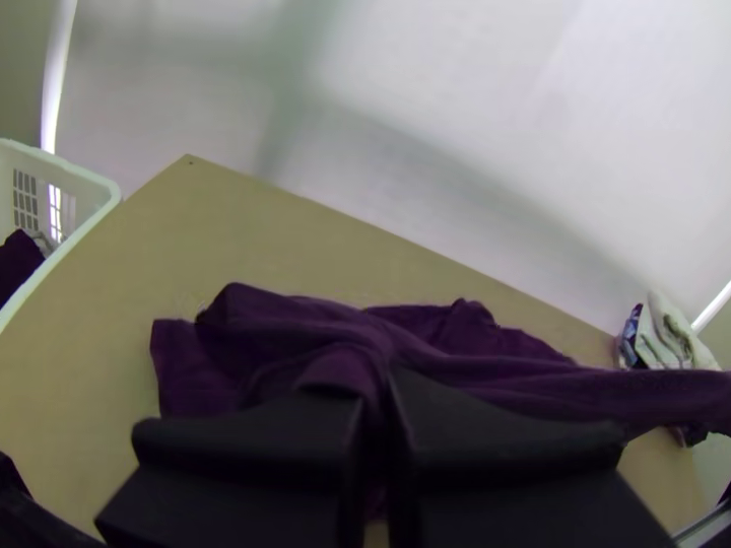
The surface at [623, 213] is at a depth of 571 millimetres.
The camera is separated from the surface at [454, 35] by 428 millimetres.
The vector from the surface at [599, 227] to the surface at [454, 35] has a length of 466 millimetres.
